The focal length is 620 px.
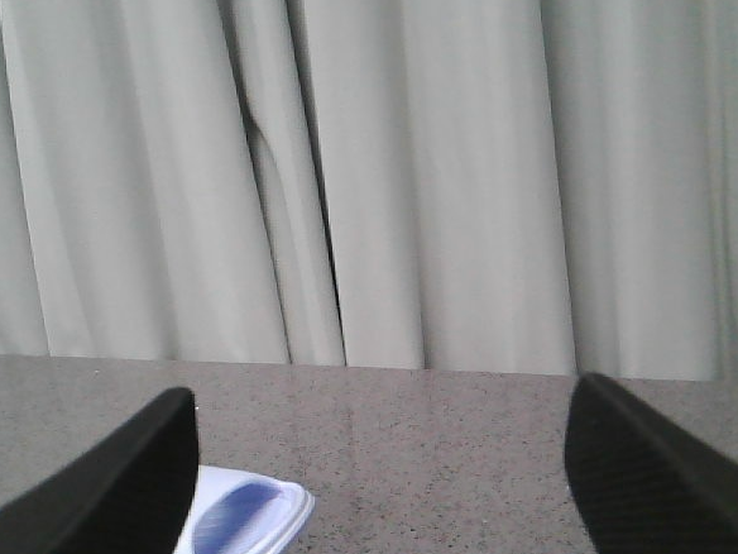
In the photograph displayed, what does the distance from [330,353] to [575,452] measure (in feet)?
2.110

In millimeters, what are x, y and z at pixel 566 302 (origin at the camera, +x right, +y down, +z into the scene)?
(209, 27, 651)

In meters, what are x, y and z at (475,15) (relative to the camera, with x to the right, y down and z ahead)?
(0.106, -0.258, 0.604)

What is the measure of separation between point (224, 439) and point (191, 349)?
0.267 meters

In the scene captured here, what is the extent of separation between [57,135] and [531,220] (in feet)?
1.899

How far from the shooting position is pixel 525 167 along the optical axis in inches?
24.23

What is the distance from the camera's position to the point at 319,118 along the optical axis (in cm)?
67.2

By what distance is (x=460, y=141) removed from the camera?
2.146 ft

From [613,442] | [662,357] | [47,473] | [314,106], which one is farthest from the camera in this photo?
[314,106]

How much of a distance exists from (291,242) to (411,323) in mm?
172

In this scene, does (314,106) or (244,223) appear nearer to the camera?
(314,106)

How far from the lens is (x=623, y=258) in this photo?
619mm

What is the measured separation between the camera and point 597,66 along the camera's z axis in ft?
1.938

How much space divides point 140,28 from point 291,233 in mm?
309

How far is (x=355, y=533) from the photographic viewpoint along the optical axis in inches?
17.61

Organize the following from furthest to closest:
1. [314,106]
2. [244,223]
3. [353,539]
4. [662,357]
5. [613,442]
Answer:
1. [244,223]
2. [314,106]
3. [662,357]
4. [353,539]
5. [613,442]

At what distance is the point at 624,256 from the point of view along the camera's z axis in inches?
24.34

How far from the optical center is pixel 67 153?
0.777m

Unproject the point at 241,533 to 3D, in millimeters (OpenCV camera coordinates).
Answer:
(-68, 137, 342)

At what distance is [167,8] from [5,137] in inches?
11.82

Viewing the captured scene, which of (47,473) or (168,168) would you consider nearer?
(47,473)

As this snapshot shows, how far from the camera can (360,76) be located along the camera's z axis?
647 mm

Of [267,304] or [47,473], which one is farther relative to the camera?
[267,304]
